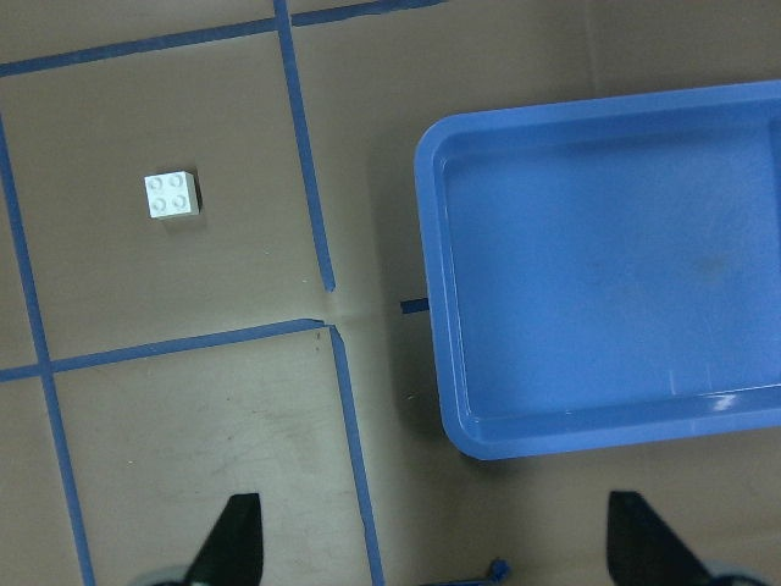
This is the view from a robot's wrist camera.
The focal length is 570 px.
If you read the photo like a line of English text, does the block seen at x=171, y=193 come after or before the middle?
Before.
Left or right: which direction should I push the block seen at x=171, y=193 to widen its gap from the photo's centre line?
Left.
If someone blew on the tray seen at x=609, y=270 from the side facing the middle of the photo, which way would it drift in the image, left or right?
Right.
